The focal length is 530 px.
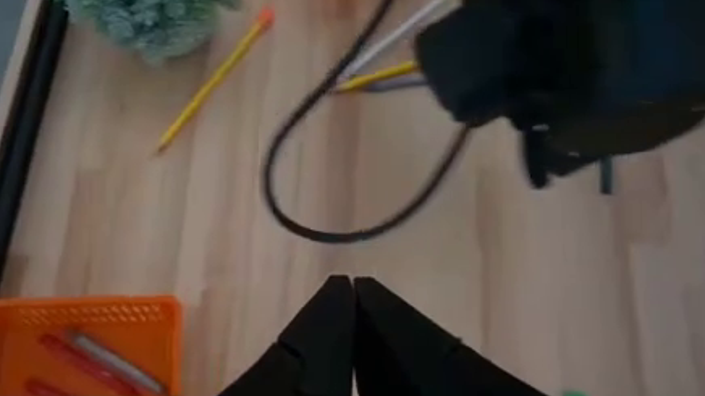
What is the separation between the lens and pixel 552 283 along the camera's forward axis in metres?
0.463

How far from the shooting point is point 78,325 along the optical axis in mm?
375

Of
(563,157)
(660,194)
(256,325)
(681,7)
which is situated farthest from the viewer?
(660,194)

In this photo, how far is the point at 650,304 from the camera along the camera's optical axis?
472 mm

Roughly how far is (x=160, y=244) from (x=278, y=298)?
0.105 metres

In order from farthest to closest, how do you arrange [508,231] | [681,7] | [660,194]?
[660,194] > [508,231] > [681,7]

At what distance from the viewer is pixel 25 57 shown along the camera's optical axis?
0.432m

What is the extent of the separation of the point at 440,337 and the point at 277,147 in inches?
15.63

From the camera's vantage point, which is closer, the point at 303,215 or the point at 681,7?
the point at 681,7

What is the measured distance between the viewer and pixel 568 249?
1.562 ft

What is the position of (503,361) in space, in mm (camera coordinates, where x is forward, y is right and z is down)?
(432, 122, 134)

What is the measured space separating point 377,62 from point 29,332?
1.235 ft

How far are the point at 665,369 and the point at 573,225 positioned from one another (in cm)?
14.0

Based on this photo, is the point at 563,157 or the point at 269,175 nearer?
the point at 563,157

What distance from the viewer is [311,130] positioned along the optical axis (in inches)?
18.59

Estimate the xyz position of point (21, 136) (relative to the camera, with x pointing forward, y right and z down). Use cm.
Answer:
(41.0, -27.2, -5.1)

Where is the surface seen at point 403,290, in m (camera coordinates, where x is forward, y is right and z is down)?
(0.438, 0.041, 0.077)

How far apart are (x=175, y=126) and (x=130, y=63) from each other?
7.9 centimetres

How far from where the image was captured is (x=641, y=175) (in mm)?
515

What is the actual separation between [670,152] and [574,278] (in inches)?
6.81

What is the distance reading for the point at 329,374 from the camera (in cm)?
6.5

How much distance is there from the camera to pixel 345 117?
18.97 inches

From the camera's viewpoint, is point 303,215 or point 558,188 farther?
point 558,188
